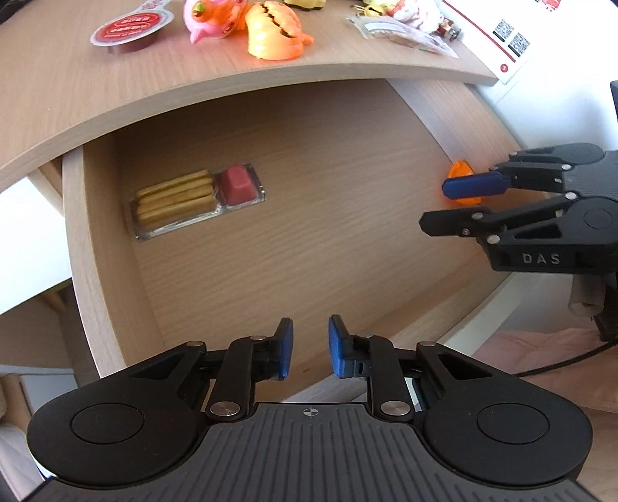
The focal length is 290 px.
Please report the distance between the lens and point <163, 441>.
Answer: 4.6 cm
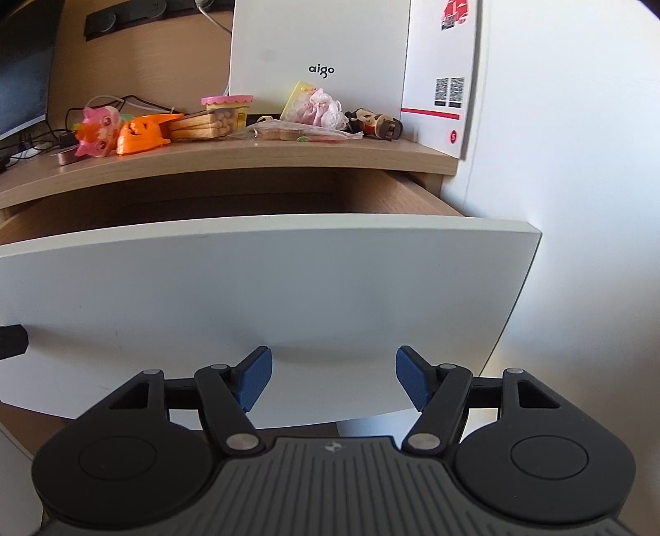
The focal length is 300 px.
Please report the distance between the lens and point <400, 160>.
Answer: 24.2 cm
